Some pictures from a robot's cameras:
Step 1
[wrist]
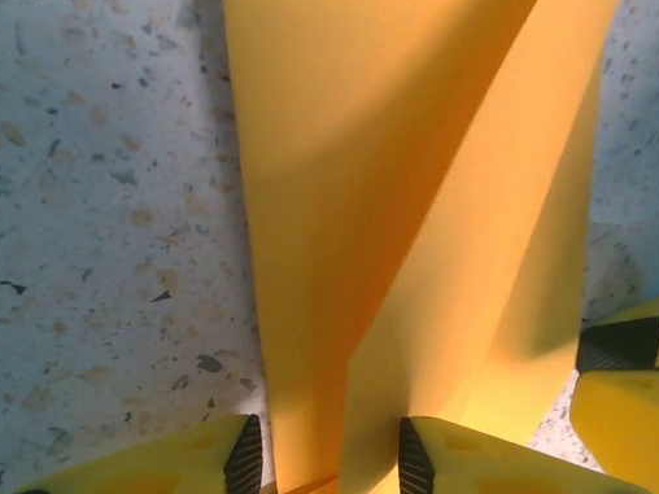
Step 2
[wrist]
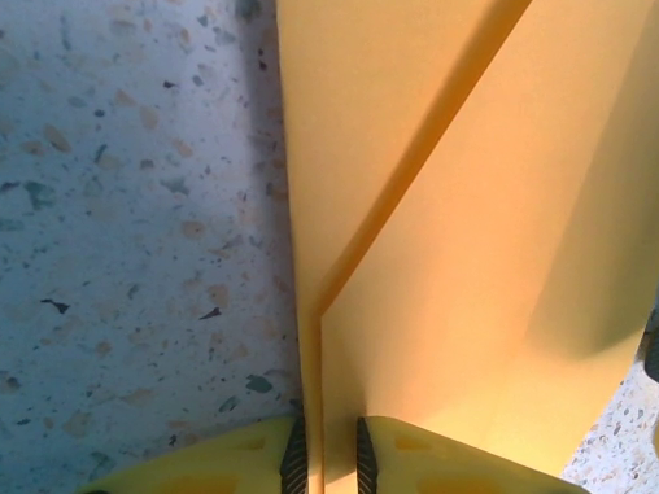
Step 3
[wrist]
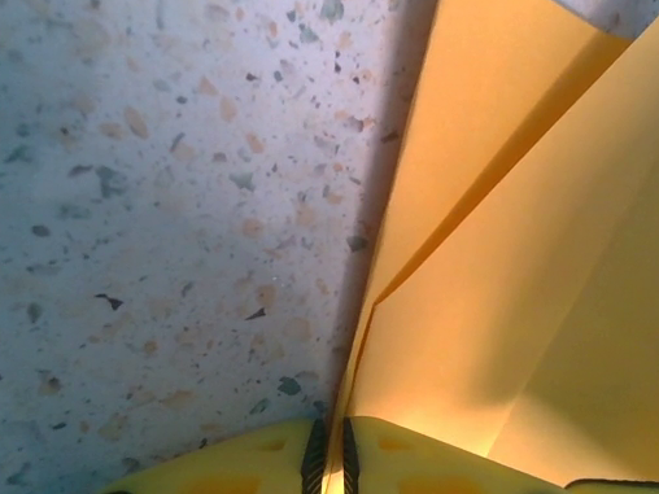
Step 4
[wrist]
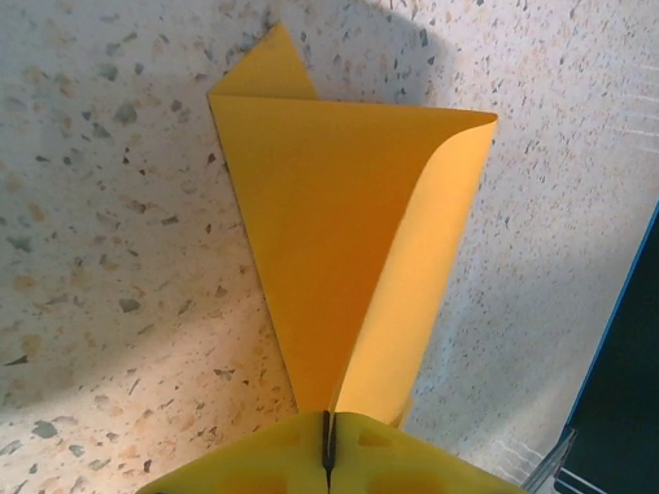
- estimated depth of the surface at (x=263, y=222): 10.7 cm
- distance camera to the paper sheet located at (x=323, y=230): 10.3 cm
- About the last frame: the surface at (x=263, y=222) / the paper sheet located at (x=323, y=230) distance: 1.3 cm
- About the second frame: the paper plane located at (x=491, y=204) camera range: 9.4 cm
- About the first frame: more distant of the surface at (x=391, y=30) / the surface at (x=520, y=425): the surface at (x=520, y=425)
